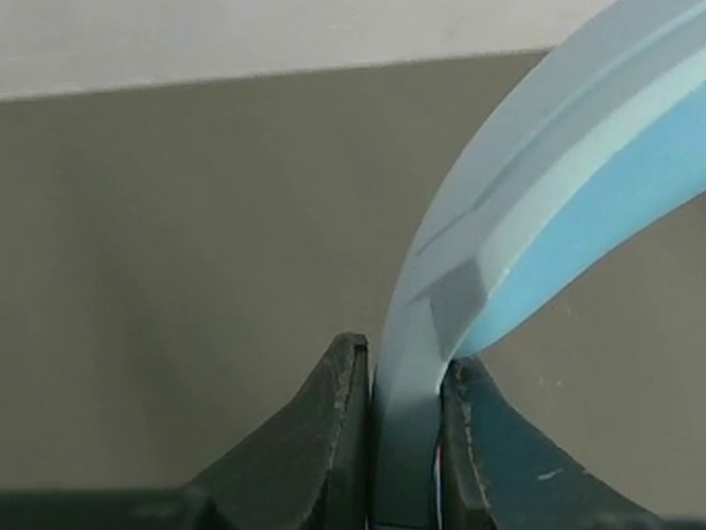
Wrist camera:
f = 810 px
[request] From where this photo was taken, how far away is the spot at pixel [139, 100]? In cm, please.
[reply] 34.2 cm
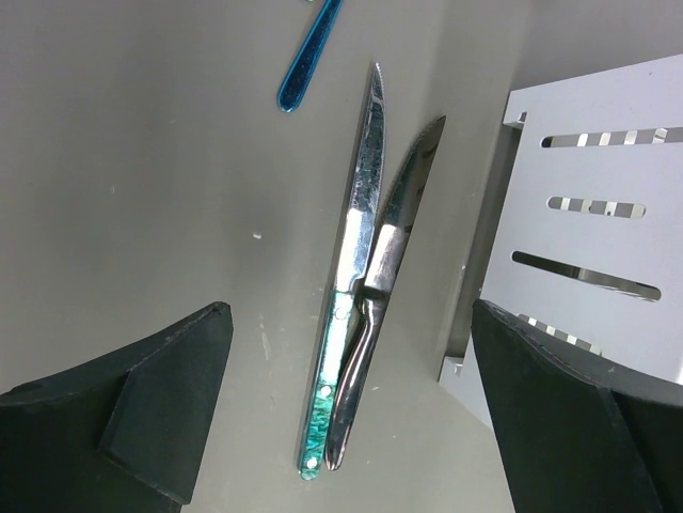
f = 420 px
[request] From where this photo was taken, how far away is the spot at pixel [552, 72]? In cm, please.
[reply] 25.5 cm
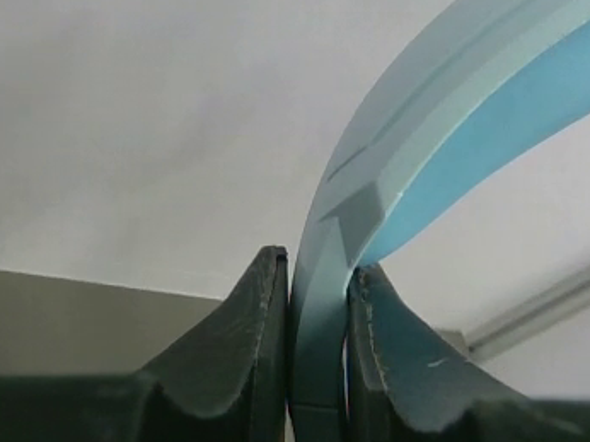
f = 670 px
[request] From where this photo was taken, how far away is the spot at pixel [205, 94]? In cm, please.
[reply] 29.8 cm
